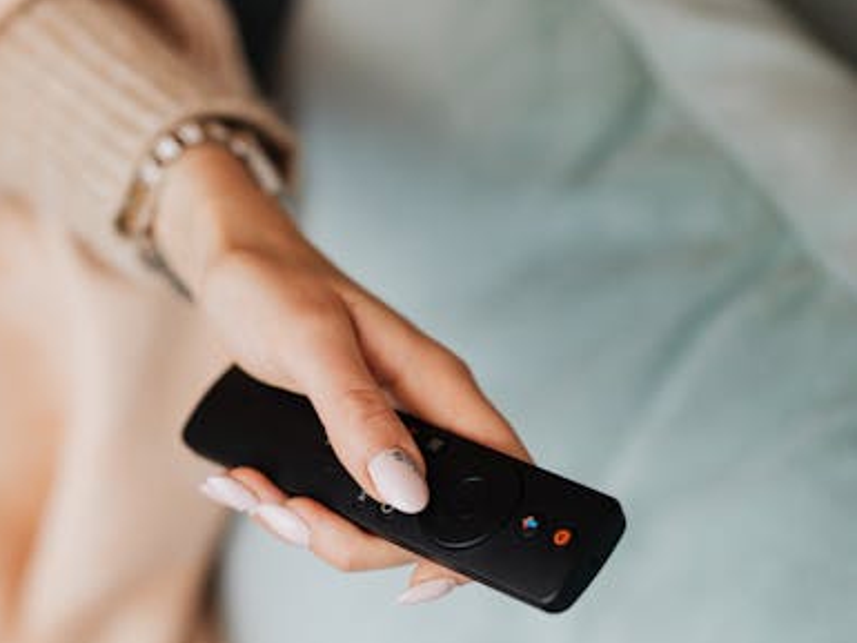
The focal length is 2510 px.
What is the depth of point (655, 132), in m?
1.03
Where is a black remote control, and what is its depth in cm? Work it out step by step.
Position in the image: (461, 483)
Edges: (194, 408), (604, 559)
Size in pixels = sqrt((604 - 194)^2 + (559 - 408)^2) = 437 px
Actual size: about 14.0 cm
Distance from the camera = focal length * actual size / size in pixels = 2510 * 14.0 / 437 = 80.4 cm
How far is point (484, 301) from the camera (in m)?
1.02
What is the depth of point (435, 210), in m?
1.06
